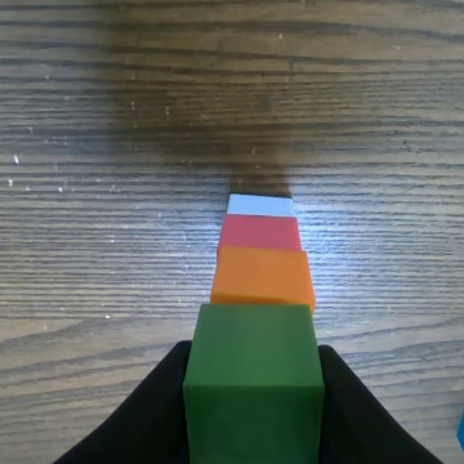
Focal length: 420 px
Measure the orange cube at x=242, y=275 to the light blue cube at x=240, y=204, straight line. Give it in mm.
50
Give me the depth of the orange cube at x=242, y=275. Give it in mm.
119
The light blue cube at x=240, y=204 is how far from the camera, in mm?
163
